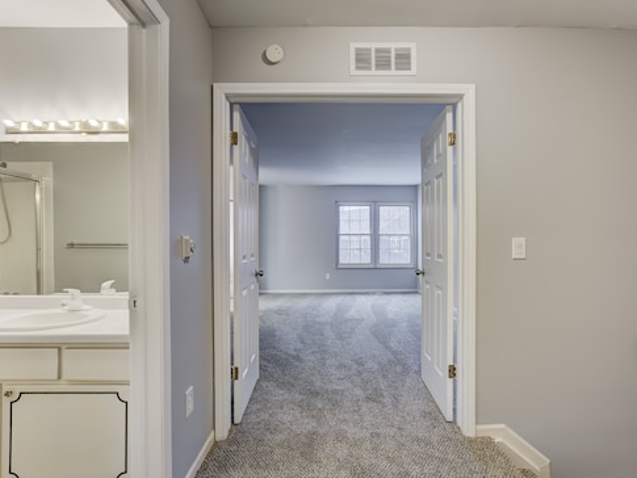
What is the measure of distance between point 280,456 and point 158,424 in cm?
79

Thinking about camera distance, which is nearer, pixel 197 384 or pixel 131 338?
pixel 131 338

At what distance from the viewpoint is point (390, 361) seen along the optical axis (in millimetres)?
3690

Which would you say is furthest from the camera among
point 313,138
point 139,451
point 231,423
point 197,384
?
point 313,138

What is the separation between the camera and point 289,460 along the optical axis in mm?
2067

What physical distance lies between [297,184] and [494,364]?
6.55 meters

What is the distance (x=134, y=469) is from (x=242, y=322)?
3.48ft

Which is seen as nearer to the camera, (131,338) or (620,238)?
(131,338)

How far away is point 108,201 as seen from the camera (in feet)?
7.71

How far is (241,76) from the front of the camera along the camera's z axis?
2298mm

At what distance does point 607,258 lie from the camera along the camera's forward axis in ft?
7.33

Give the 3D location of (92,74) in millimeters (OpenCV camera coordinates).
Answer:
(-1271, -934, 2321)

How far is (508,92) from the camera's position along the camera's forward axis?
2.23 m

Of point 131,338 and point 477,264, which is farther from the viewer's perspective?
point 477,264

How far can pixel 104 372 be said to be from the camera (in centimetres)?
177

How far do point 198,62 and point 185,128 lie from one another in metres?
0.44

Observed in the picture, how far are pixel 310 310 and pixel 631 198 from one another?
15.8ft

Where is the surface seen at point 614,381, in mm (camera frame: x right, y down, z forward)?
(1744, 840, 2261)

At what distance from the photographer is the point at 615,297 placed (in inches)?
88.2

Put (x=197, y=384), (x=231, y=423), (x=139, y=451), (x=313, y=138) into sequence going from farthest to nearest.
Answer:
(x=313, y=138)
(x=231, y=423)
(x=197, y=384)
(x=139, y=451)

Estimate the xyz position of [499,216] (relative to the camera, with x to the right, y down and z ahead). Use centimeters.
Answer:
(105, -13, 223)

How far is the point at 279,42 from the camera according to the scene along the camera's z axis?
2287mm

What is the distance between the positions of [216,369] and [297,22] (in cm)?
200
